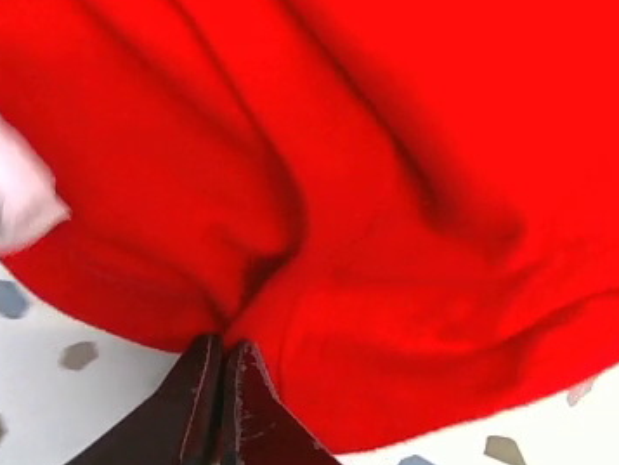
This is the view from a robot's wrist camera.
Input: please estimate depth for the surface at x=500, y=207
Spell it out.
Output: six inches
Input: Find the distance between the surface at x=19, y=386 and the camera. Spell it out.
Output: six inches
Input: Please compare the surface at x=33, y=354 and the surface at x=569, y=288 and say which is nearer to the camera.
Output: the surface at x=33, y=354
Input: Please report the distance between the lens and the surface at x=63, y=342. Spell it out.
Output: six inches
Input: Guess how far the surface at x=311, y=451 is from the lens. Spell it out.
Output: three inches
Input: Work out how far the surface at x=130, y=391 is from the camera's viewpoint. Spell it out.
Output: six inches
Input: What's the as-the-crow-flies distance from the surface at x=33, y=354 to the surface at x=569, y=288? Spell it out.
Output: five inches
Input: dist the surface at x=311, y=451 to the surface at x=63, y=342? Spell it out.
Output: three inches
